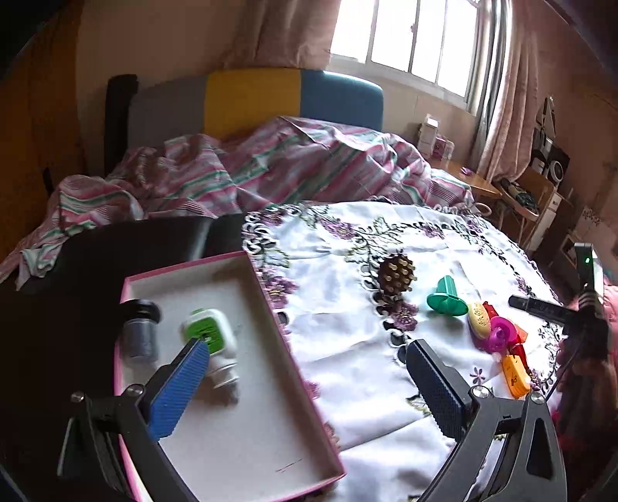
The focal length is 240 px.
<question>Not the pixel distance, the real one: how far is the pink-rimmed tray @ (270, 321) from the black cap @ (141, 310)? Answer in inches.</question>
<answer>5.9</answer>
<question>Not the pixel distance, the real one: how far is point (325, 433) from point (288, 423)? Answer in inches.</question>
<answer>1.7</answer>
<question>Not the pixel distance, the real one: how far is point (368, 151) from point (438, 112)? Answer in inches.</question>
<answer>42.6</answer>
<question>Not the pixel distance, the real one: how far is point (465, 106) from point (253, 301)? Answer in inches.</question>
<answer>72.5</answer>
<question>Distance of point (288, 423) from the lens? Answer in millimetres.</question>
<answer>194</answer>
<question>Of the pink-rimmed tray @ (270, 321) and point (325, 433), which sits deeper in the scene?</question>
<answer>pink-rimmed tray @ (270, 321)</answer>
